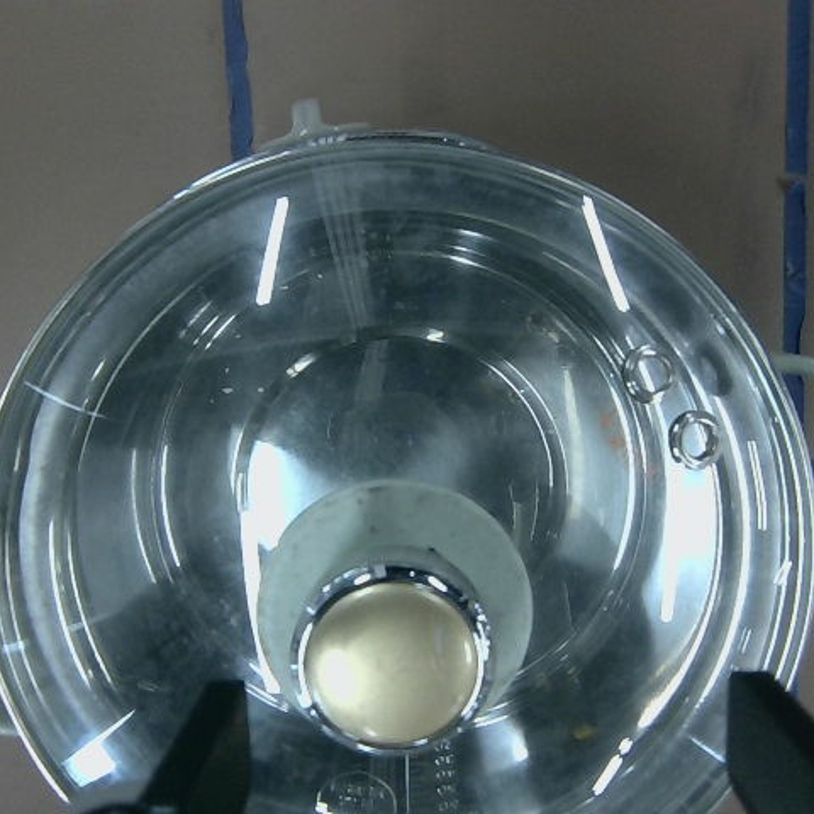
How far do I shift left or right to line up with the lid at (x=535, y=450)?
2 cm to the right, approximately.
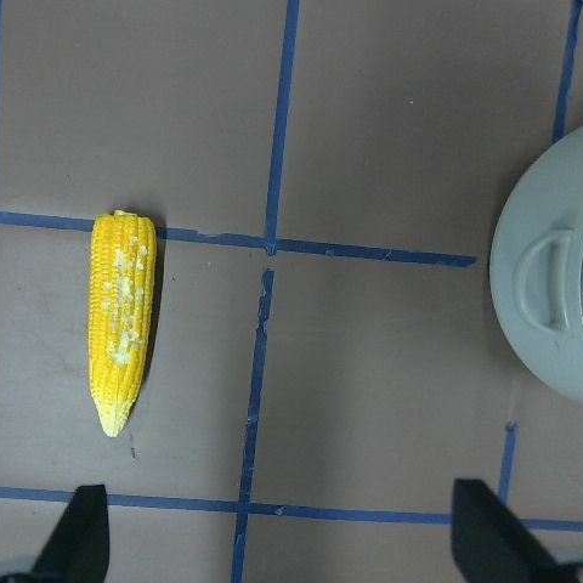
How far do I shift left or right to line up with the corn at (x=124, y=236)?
10 cm to the left, approximately.
